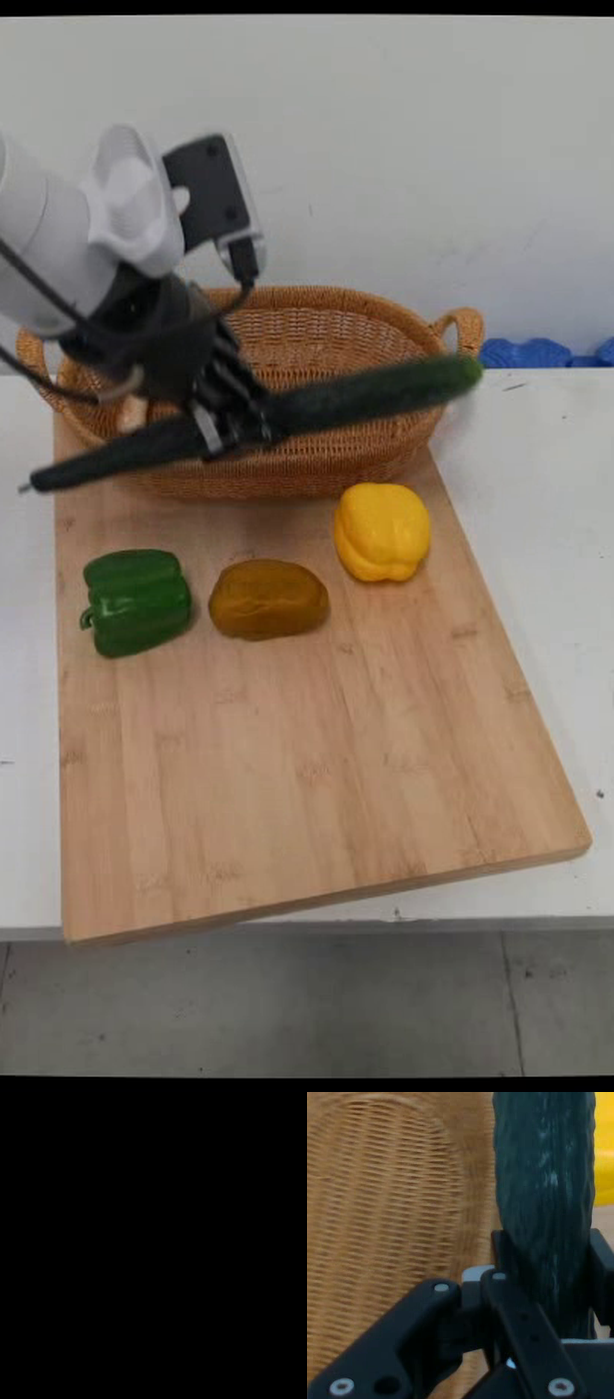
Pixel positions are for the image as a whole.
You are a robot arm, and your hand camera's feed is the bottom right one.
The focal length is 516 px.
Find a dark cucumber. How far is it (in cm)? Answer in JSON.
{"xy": [542, 1150], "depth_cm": 16.4}
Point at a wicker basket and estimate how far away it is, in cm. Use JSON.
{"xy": [335, 1218], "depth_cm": 41.1}
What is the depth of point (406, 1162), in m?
0.406
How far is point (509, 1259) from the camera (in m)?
0.163
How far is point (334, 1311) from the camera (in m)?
0.394
